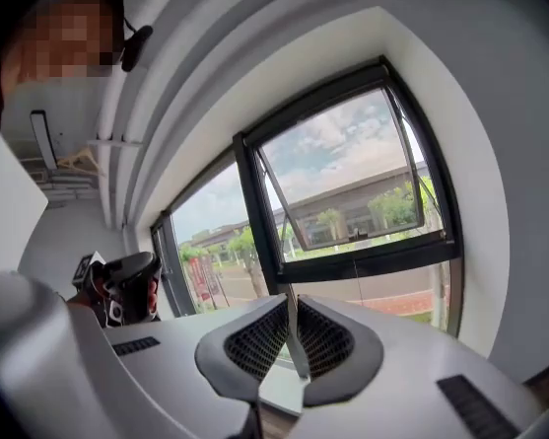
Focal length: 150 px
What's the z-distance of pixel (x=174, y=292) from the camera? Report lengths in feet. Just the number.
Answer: 7
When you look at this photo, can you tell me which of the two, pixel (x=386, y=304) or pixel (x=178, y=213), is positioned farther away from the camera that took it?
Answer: pixel (x=178, y=213)
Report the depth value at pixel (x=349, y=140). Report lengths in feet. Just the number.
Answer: 2
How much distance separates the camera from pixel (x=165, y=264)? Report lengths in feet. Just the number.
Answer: 7
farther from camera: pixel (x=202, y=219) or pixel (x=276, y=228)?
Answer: pixel (x=202, y=219)
